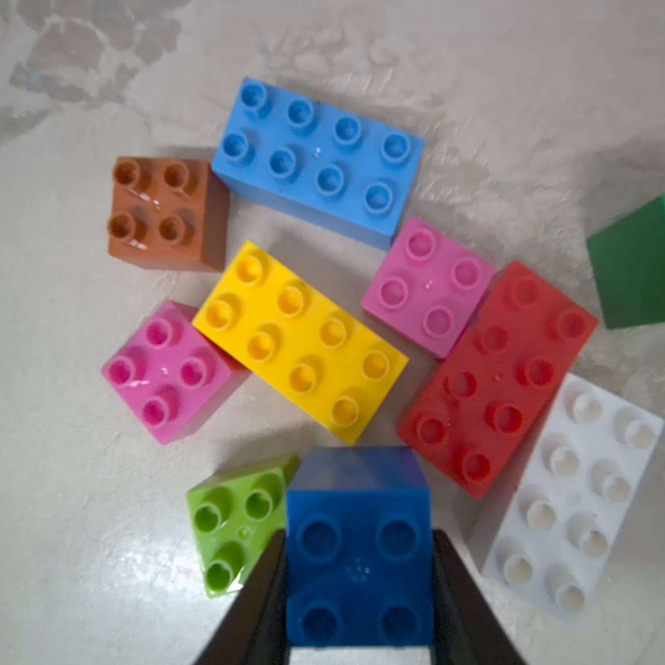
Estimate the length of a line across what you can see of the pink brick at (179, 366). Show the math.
Actual size: about 3.3 cm
Opposite edges: (130, 409), (210, 341)
Apparent size = sqrt((210 - 130)^2 + (409 - 341)^2) = 105 px
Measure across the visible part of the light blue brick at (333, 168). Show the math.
Actual size: about 6.2 cm
Opposite edges: (226, 128), (408, 196)
Apparent size = sqrt((408 - 226)^2 + (196 - 128)^2) = 194 px
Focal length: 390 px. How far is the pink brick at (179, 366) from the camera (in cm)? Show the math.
Distance from the camera = focal length * actual size / apparent size = 390 * 3.3 / 105 = 12.3 cm
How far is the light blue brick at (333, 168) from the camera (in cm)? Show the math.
Distance from the camera = focal length * actual size / apparent size = 390 * 6.2 / 194 = 12.5 cm
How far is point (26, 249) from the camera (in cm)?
15.1
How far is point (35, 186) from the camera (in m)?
0.152
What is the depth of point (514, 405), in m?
0.116
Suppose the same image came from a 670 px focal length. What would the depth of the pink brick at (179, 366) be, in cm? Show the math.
Distance from the camera = focal length * actual size / apparent size = 670 * 3.3 / 105 = 21.1 cm
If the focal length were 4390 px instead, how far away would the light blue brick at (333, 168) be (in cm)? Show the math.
Distance from the camera = focal length * actual size / apparent size = 4390 * 6.2 / 194 = 140.3 cm
